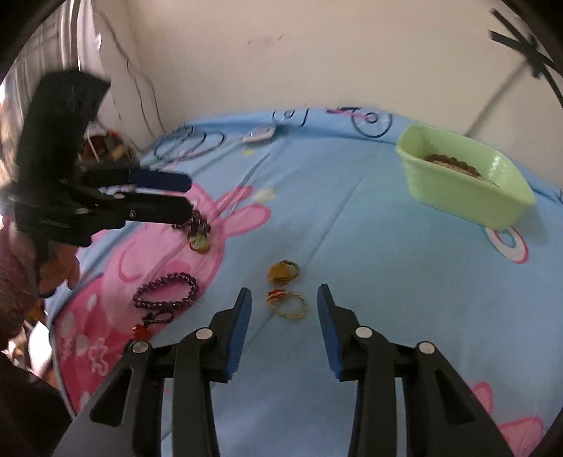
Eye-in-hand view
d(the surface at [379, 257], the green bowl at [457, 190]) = 0.12 m
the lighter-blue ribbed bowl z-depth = no lighter-blue ribbed bowl visible
